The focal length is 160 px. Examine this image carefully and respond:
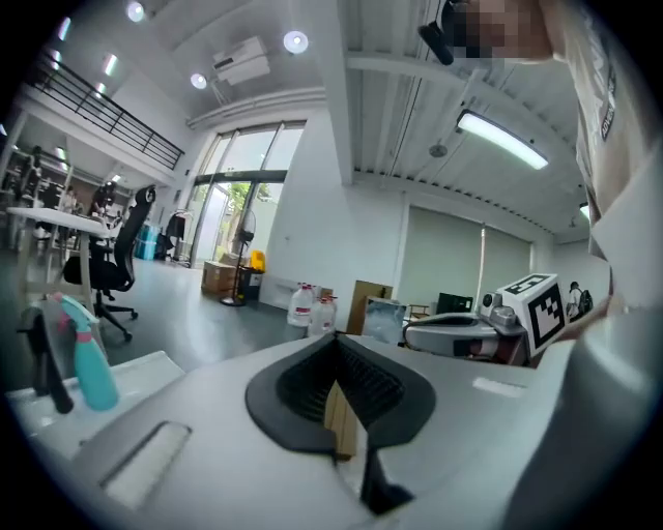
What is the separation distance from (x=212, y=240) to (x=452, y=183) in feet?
18.156

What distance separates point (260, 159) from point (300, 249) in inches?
109.12

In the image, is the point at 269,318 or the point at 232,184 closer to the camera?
the point at 269,318

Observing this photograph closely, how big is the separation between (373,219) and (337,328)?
1.938 metres

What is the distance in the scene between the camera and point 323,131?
2.813m

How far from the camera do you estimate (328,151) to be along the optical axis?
9.012ft

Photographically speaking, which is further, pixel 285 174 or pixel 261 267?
pixel 285 174

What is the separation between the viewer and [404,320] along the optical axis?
2.386m

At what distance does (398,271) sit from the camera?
7.973 ft

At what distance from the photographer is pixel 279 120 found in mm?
3326

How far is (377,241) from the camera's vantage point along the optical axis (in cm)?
253.8

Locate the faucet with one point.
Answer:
(47, 356)

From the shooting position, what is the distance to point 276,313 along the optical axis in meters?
2.210

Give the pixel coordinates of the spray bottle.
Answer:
(91,362)

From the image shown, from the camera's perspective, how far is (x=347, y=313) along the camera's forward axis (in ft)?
8.277

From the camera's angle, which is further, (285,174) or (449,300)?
(285,174)

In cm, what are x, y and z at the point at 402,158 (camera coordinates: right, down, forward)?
(100.5, -153.7, 195.8)

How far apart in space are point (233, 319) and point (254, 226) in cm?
212.6

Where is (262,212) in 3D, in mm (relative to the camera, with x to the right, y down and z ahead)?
(-1575, -1107, 3194)
